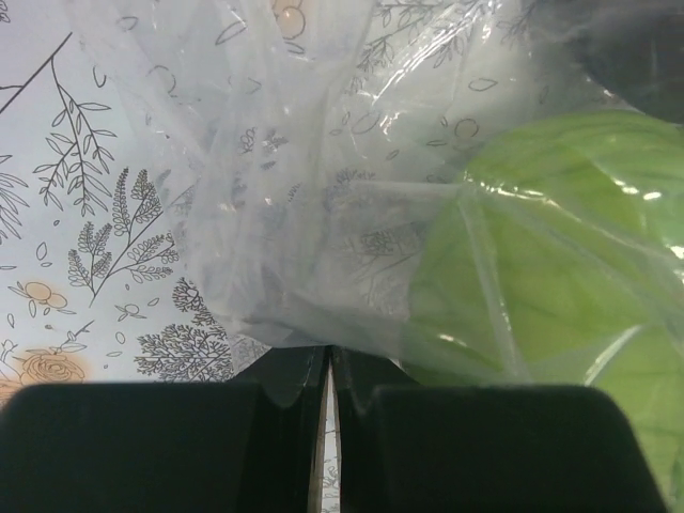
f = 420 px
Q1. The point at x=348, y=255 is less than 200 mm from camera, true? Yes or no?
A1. yes

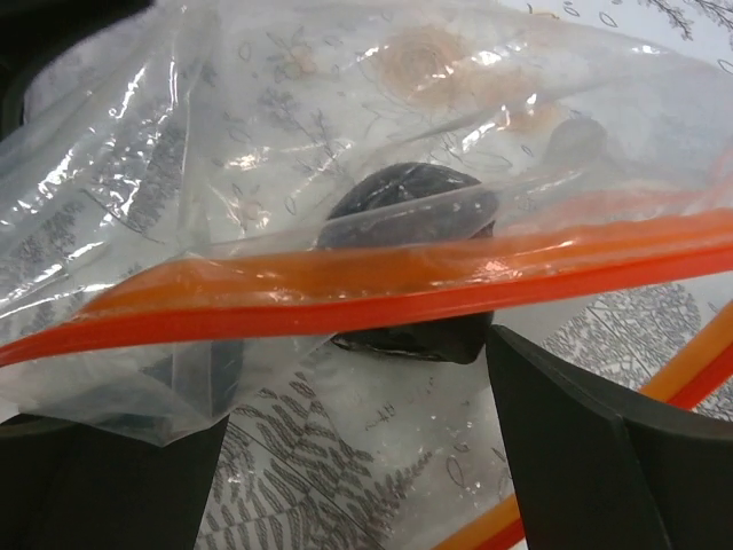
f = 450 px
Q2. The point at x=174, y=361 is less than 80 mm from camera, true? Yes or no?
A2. no

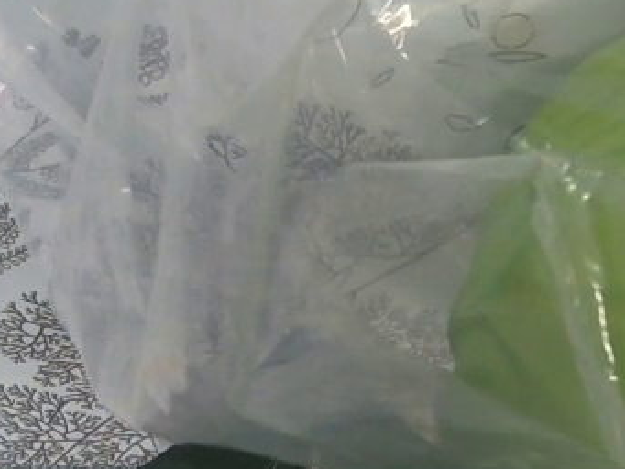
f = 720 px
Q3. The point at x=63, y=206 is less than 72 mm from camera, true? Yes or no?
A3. no

